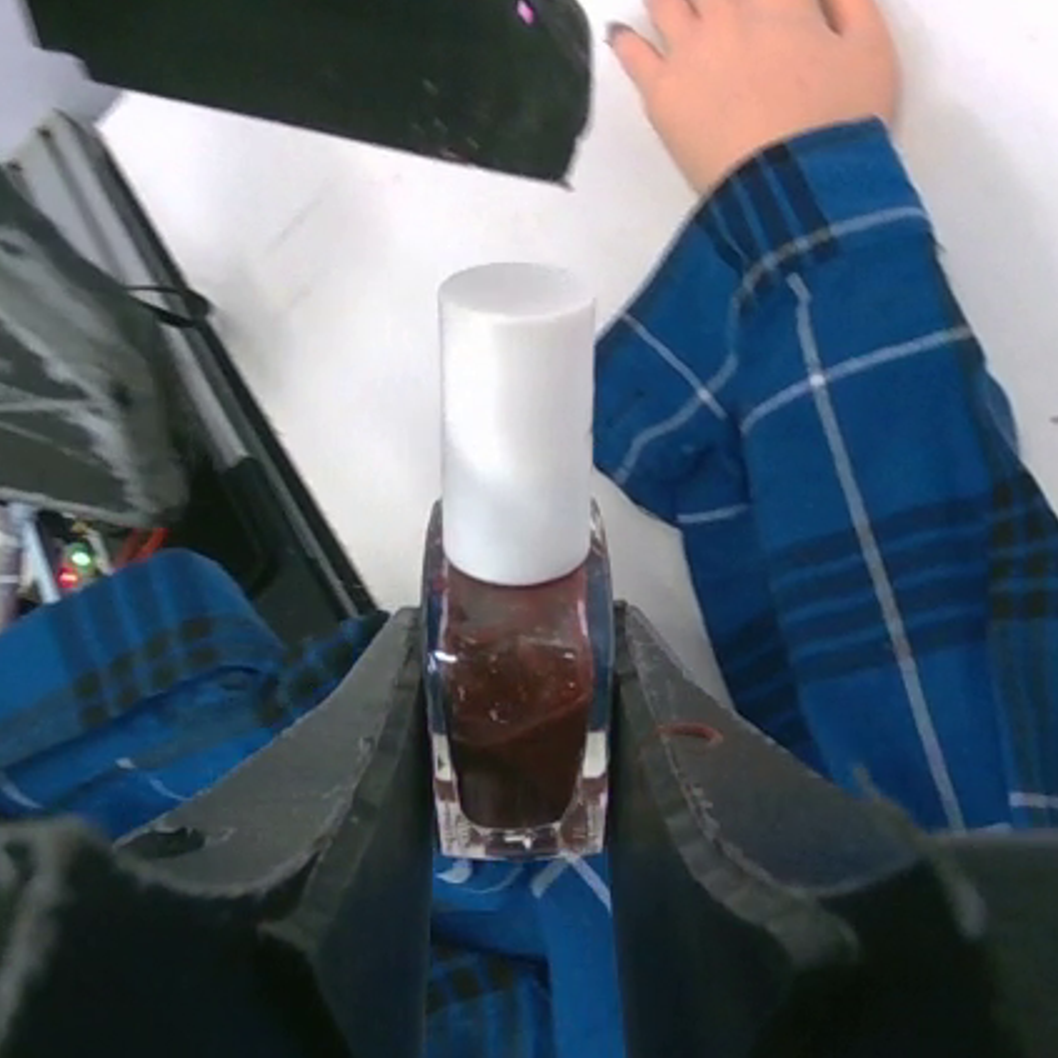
Q1. The white cap @ [513, 306] vs the polish bottle @ [513, 564]: which is smaller in real life?
A1. the white cap

Q2. Horizontal centring check: should the cloth @ [889, 586] move left or right, with the camera held still?
A2. left

Q3. which direction in depth does the polish bottle @ [513, 564] travel to get to the cloth @ [889, 586]: farther from the camera or closer to it?
A3. farther

